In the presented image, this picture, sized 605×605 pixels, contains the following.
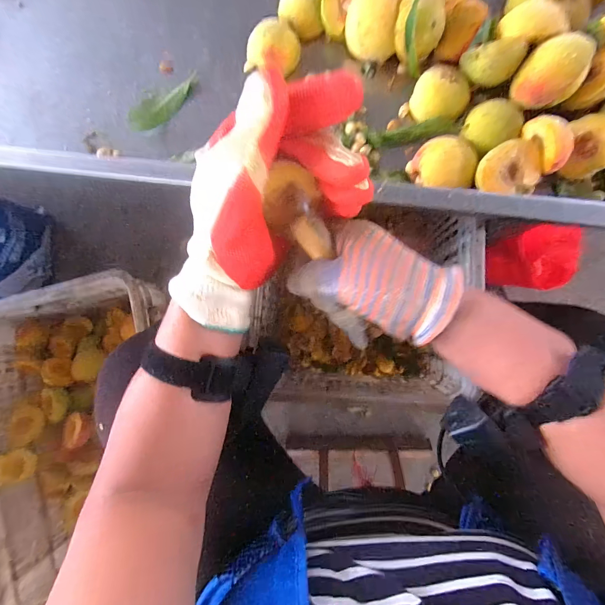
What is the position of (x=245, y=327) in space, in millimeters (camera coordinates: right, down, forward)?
(-48, 21, 268)

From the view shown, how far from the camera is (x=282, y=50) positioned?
1.187 ft

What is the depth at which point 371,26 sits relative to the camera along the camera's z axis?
332 mm

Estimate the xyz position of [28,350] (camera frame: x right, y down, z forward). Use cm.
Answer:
(-57.7, 10.0, 67.6)

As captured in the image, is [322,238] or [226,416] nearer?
[322,238]

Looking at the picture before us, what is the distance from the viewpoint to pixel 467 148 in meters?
0.331

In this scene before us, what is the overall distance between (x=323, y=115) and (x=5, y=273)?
863 mm

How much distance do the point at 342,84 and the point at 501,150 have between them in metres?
0.211

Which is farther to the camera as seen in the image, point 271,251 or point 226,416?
point 226,416

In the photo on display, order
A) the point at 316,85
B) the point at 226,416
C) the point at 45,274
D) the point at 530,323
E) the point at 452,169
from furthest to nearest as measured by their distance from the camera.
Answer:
1. the point at 45,274
2. the point at 452,169
3. the point at 226,416
4. the point at 530,323
5. the point at 316,85

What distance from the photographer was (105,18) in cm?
39.7

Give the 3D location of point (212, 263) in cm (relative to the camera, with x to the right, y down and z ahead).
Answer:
(-6.4, -2.8, 22.8)

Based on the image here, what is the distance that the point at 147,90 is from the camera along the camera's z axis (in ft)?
1.295

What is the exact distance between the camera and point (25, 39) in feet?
1.357

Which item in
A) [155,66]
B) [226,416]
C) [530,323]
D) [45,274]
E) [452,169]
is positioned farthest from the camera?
[45,274]

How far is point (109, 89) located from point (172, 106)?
0.083 metres

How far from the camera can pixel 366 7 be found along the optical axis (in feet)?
1.068

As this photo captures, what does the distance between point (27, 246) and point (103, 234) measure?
0.169 m

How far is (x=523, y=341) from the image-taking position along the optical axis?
0.721 ft

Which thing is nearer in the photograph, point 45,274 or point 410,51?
point 410,51

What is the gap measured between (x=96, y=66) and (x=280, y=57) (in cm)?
23.1

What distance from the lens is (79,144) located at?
392mm

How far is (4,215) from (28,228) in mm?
66
